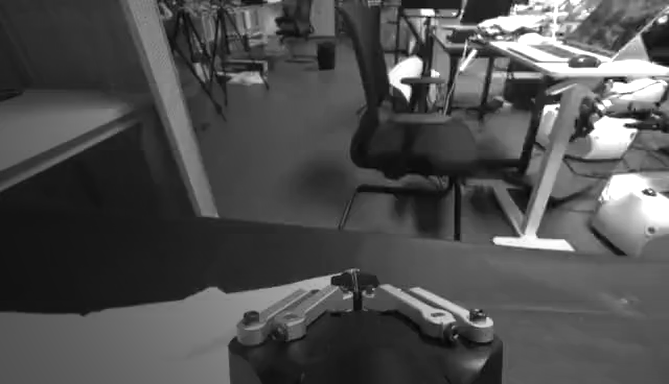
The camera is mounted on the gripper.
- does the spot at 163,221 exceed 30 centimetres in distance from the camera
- Yep.
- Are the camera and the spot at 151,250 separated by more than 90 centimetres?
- Nope.
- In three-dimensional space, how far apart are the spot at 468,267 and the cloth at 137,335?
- The 3D distance between the spot at 468,267 and the cloth at 137,335 comes to 32.4 centimetres.
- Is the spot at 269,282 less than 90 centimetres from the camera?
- Yep.
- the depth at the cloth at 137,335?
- Along the camera's viewing axis, the cloth at 137,335 is 29.0 centimetres out.
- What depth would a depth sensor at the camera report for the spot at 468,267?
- The z-distance from the camera to the spot at 468,267 is 36.4 centimetres.
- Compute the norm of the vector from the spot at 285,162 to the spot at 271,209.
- The spot at 271,209 lies at a distance from the spot at 285,162 of about 61.7 centimetres.
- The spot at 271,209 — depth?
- From where the picture was taken, the spot at 271,209 is about 199.3 centimetres away.
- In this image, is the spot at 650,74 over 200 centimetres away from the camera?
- Nope.
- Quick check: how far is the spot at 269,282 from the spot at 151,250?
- A straight line from the spot at 269,282 to the spot at 151,250 would be 16.2 centimetres long.
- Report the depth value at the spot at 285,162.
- Seen from the camera, the spot at 285,162 lies at a depth of 251.7 centimetres.
